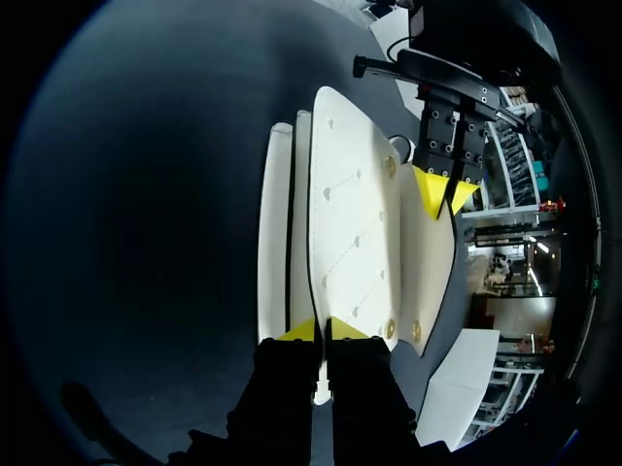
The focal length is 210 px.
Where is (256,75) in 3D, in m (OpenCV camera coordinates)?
(-0.062, -0.155, 0.139)

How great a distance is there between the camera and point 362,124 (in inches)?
5.84

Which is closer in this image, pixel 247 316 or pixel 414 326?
pixel 247 316

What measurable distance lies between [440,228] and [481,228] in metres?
2.538

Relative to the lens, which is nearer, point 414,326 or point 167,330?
point 167,330

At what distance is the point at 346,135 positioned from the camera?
13.3cm

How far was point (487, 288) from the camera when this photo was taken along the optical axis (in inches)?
117.21

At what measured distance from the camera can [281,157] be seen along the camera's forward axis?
6.02 inches

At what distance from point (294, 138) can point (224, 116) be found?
0.063 meters

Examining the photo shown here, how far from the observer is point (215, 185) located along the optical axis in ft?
0.396

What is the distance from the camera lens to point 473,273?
3136mm

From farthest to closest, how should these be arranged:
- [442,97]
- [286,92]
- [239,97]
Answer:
[286,92] > [239,97] > [442,97]

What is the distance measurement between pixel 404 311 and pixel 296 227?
0.421 ft

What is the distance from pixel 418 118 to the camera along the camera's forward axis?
375 mm

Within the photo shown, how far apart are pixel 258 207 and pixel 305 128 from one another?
0.086 metres

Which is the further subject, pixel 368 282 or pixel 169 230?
pixel 368 282

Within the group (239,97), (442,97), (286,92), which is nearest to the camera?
(442,97)

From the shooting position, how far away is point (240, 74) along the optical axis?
12.9cm

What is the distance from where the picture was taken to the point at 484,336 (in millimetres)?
433

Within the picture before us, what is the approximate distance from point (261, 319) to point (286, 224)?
72 millimetres

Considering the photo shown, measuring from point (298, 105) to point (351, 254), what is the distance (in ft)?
0.496

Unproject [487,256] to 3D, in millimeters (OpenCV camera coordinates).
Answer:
(3159, 305, 2987)

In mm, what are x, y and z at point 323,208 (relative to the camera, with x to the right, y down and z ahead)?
(1, -19, 116)
